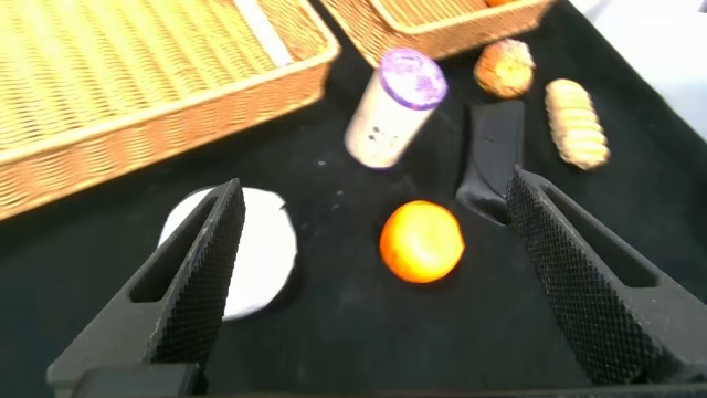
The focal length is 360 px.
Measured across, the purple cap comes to 6.1 centimetres.
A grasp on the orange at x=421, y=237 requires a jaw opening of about 7.6 centimetres.
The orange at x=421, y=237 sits 31.2 centimetres from the camera.
